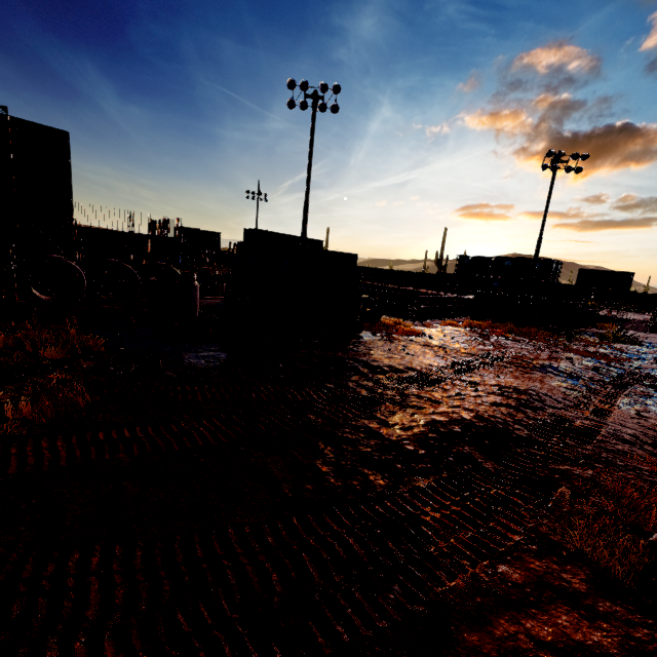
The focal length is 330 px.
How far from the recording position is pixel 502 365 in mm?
9594

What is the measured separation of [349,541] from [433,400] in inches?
150

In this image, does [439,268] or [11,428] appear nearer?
[11,428]

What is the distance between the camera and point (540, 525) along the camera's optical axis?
11.5 feet

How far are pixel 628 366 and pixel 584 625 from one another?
12487 mm

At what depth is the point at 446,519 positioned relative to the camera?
335 centimetres

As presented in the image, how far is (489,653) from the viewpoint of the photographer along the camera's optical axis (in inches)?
90.0

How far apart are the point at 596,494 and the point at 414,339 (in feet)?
26.9

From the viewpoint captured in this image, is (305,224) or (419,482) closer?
(419,482)

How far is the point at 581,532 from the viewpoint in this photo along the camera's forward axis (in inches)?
134

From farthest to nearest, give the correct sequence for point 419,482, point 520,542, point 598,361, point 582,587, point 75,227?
point 75,227 → point 598,361 → point 419,482 → point 520,542 → point 582,587

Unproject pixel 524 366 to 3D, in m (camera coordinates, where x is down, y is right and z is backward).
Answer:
(1.12, 5.67, -9.52)

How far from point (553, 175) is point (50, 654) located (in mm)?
30909

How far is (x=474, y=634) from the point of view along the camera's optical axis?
2.40 m

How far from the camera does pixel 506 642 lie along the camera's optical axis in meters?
2.37

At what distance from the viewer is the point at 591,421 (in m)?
5.85

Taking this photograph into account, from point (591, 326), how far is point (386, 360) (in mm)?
19374

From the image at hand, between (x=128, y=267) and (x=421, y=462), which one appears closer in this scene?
(x=421, y=462)

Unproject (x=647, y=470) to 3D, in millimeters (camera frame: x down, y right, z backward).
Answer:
(1934, 4336, -4469)

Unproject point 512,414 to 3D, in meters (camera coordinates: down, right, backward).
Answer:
(1.50, 3.23, -5.76)

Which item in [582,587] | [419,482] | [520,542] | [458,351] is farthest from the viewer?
[458,351]

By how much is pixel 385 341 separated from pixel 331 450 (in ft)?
23.3

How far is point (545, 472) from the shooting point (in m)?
4.33
